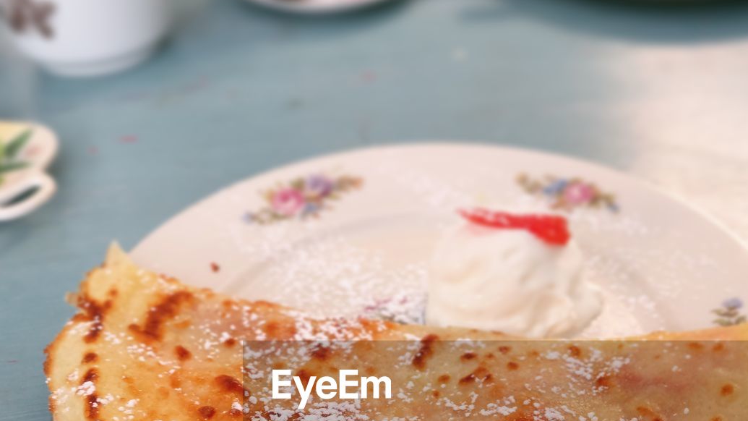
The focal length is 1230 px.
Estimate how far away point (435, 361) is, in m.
0.360
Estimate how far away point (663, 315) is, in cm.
38.6
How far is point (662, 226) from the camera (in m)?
0.411
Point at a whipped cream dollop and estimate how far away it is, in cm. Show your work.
Position in the image: (511, 277)
Edge pixels: (430, 266), (598, 290)
Size in pixels = √((598 − 430)² + (290 − 266)²) = 170 px
Actual size ≈ 5.4 cm
Depth = focal length × actual size ÷ size in pixels = 1230 × 5.4 ÷ 170 = 39.1 cm
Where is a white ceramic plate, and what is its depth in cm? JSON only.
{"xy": [391, 278], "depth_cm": 41.0}
